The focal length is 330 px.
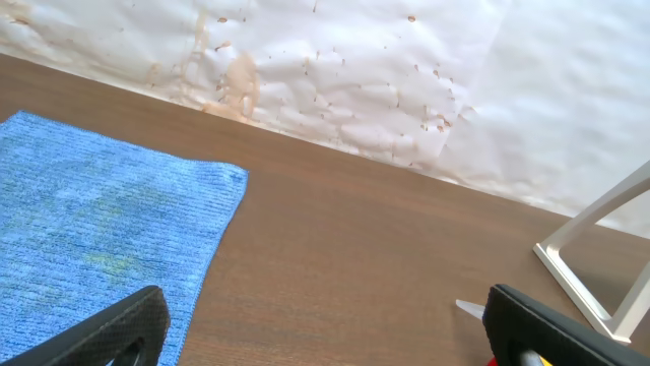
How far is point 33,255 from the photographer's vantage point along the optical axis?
10.38 inches

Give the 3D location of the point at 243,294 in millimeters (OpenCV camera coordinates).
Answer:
(-68, 99, 295)

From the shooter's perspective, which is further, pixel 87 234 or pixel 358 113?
pixel 358 113

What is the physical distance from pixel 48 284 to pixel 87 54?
0.47 m

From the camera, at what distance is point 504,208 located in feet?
2.07

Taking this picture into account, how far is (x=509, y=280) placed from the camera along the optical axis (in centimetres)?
43.7

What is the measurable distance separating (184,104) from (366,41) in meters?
0.34

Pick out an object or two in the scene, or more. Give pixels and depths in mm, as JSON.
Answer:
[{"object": "cloth", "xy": [91, 253], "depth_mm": 281}, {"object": "stand leg", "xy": [577, 289], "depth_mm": 444}]

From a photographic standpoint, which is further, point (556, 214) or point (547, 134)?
point (556, 214)

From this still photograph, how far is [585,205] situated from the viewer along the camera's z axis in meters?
0.69

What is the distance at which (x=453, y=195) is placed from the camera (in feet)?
2.00

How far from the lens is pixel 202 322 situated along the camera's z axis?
10.29 inches

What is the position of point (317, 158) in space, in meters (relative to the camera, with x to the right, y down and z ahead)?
(-0.002, -0.045, 0.572)

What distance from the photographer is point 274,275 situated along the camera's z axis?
1.065ft

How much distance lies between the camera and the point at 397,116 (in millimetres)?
605

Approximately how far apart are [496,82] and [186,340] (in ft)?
1.99

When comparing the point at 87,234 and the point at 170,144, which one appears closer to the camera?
the point at 87,234

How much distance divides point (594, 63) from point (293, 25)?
1.722 feet
